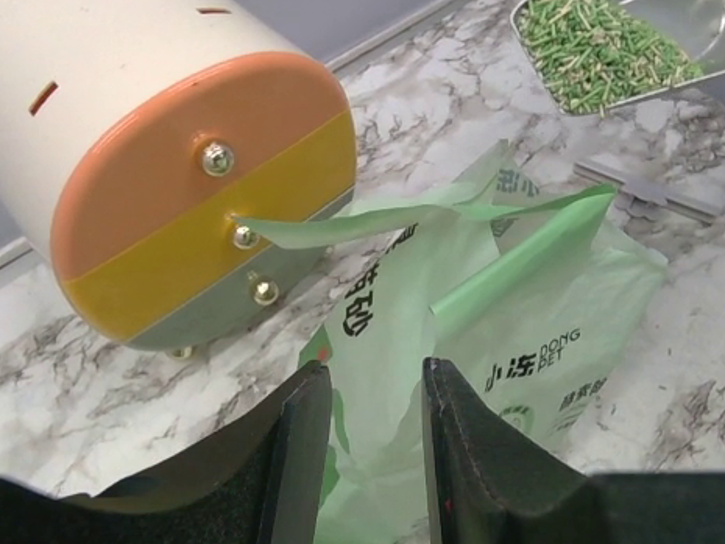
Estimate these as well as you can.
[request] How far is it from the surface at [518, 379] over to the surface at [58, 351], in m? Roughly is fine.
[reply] Best guess: 0.43 m.
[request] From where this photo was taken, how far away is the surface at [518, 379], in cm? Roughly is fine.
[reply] The surface at [518, 379] sits about 28 cm away.
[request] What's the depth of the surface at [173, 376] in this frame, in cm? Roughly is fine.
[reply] 53 cm from the camera.
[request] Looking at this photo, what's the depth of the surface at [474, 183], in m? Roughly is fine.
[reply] Roughly 0.32 m.
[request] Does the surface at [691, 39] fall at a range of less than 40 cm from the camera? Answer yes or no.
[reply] yes
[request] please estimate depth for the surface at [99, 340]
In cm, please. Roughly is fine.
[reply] Somewhere near 55 cm.
